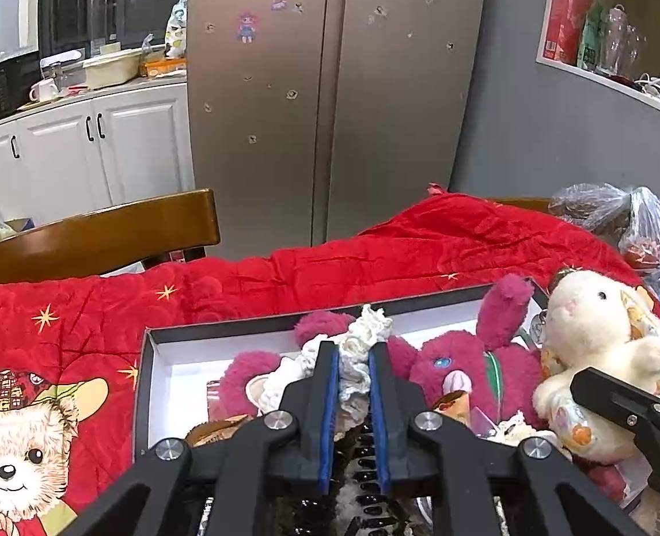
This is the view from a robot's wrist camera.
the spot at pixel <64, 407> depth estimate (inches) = 8
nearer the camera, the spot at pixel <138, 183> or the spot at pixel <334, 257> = spot at pixel <334, 257>
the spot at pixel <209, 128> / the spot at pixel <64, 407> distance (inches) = 37
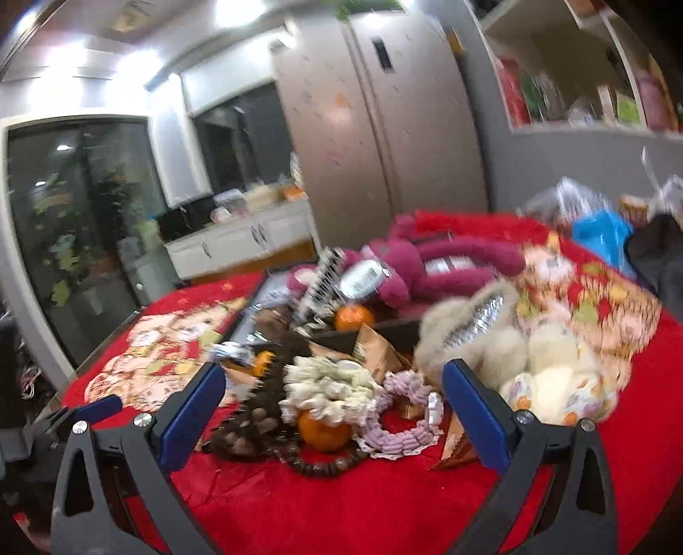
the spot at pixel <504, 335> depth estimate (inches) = 6
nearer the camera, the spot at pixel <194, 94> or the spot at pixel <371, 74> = spot at pixel <371, 74>
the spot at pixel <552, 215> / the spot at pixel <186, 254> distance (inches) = 88
